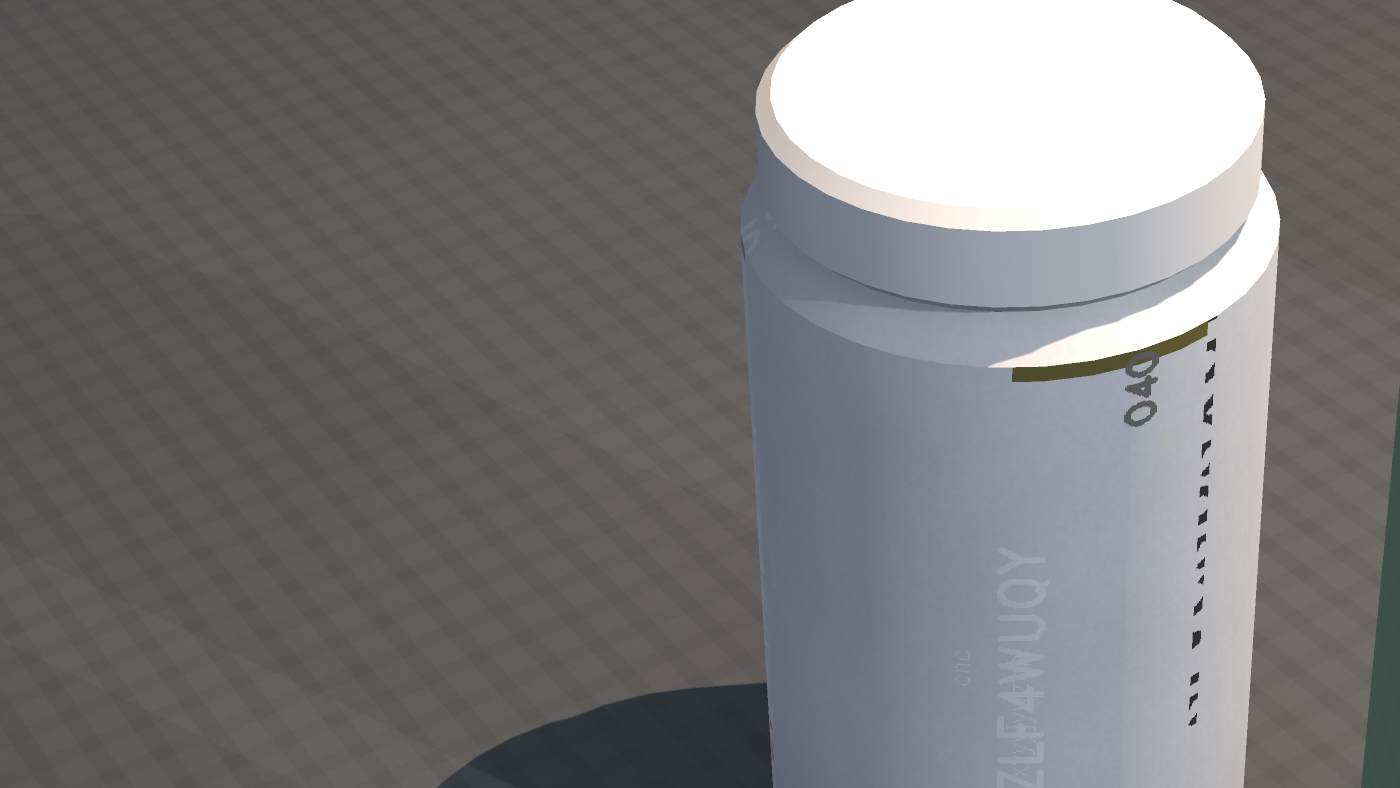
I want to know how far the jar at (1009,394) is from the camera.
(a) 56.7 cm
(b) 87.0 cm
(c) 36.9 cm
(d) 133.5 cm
c
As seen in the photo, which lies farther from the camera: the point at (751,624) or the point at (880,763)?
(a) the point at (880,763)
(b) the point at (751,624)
b
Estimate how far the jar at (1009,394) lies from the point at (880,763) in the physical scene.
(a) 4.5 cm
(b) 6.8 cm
b
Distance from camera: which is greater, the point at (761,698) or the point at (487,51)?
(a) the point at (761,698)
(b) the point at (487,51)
b
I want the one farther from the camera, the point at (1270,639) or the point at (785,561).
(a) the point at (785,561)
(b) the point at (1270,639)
b
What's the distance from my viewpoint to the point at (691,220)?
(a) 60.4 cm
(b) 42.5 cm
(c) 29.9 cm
a
